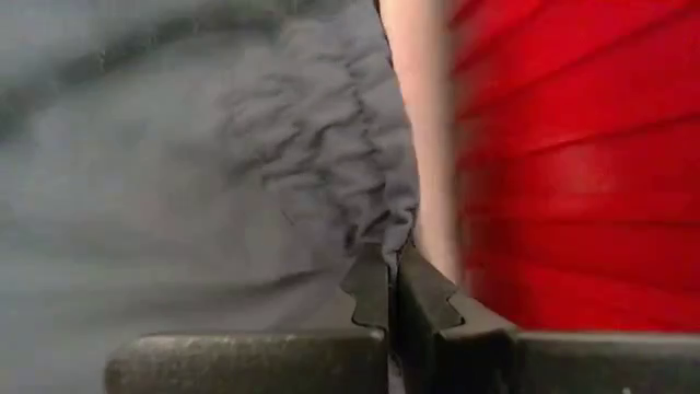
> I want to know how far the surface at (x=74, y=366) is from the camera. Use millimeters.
The depth is 170 millimeters.
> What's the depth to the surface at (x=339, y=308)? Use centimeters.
Its depth is about 7 centimeters.
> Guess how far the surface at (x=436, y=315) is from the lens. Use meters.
The surface at (x=436, y=315) sits about 0.06 meters away.
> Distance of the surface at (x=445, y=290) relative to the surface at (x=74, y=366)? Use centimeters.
The distance is about 19 centimeters.
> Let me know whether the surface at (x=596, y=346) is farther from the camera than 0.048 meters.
No.
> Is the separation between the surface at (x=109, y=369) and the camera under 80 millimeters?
Yes.
